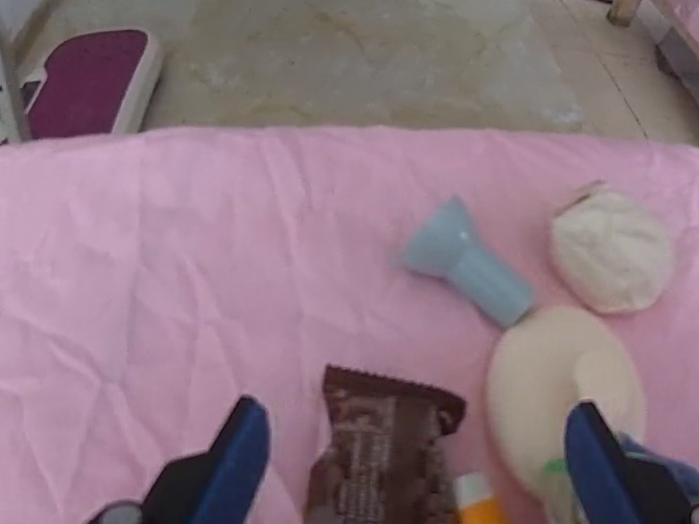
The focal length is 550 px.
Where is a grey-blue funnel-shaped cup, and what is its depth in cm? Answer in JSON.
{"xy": [444, 250], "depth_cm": 19.2}
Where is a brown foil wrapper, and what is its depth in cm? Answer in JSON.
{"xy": [380, 487], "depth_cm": 14.9}
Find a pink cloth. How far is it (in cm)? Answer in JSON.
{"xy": [87, 298], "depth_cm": 17.8}
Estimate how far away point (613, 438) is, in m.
0.10
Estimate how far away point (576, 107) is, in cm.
154.9
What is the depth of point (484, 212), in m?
0.23
